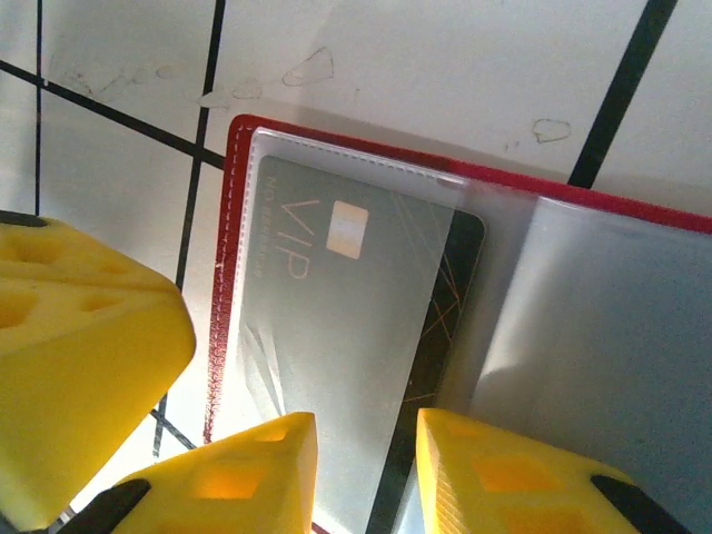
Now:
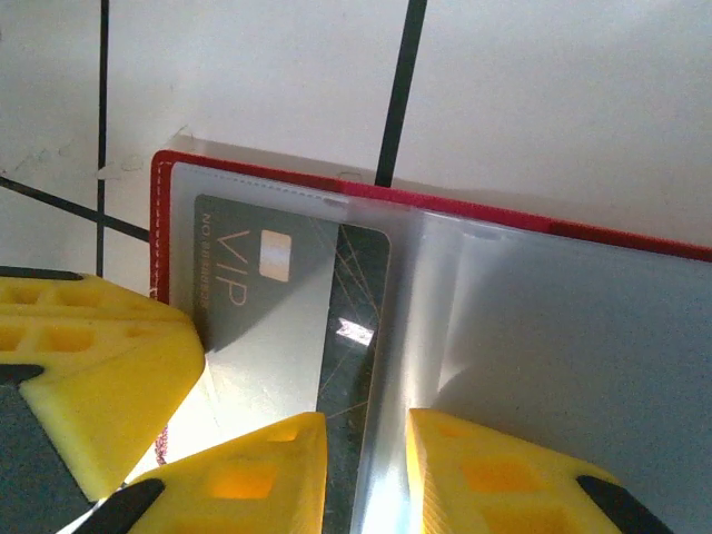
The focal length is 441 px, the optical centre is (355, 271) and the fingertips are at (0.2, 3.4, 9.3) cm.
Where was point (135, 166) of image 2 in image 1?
[250, 94]
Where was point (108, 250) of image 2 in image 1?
[203, 191]
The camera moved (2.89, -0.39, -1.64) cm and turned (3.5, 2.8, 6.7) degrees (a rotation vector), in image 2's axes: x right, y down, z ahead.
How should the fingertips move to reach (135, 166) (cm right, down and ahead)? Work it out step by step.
Match in image 1: (250, 94)
Lens distortion: small
With the camera's turn undone = (250, 94) rotated by (-3.5, -2.8, -6.7) degrees = (211, 137)
Shift in x = 211 - 135 = 76 px
Pixels from centre = 211 - 355 = -144 px
Depth = (focal length * move right - pixels from centre * move ahead) / shift = (441 * 2.89 - (-144) * (-1.64)) / 76 = (1274.49 - 236.16) / 76 = 1038.33 / 76 = 13.7 cm
Right of the camera = (x - centre x) * depth / focal length = (135 - 355) * 13.7 / 441 = -6.8 cm
Down from the camera = (y - centre y) * depth / focal length = (166 - 271) * 13.7 / 441 = -3.3 cm
From the fingertips = (right, down, depth) - fingertips = (-6.8, -3.3, 13.7) - (0.2, 3.4, 9.3) = (-7.0, -6.7, 4.4) cm
Between the fingers? no
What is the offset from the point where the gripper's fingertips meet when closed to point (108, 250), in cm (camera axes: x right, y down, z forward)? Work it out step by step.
Match in image 1: (203, 191)
Lens distortion: small
With the camera's turn undone = (203, 191) rotated by (-3.5, -2.8, -6.7) degrees = (173, 237)
Shift in x = 173 - 108 = 65 px
Pixels from centre = 173 - 355 = -182 px
Depth = (focal length * move right - pixels from centre * move ahead) / shift = (441 * 2.89 - (-182) * (-1.64)) / 65 = (1274.49 - 298.48) / 65 = 976.01 / 65 = 15.0 cm
Right of the camera = (x - centre x) * depth / focal length = (108 - 355) * 15.0 / 441 = -8.4 cm
Down from the camera = (y - centre y) * depth / focal length = (250 - 271) * 15.0 / 441 = -0.7 cm
From the fingertips = (right, down, depth) - fingertips = (-8.4, -0.7, 15.0) - (0.2, 3.4, 9.3) = (-8.6, -4.1, 5.7) cm
Between the fingers? no
